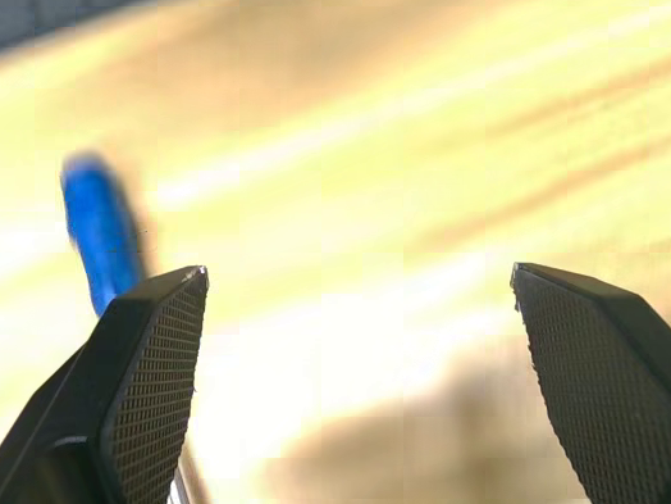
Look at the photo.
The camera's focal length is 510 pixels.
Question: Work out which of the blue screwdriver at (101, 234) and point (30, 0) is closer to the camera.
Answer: the blue screwdriver at (101, 234)

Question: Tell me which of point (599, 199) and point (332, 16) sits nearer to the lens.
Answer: point (599, 199)

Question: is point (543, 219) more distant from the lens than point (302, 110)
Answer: no

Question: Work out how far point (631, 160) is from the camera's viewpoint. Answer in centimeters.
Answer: approximately 18.0cm

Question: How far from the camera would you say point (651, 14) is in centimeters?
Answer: approximately 20.1cm

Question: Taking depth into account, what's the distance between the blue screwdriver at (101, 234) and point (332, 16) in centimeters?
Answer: approximately 13.4cm

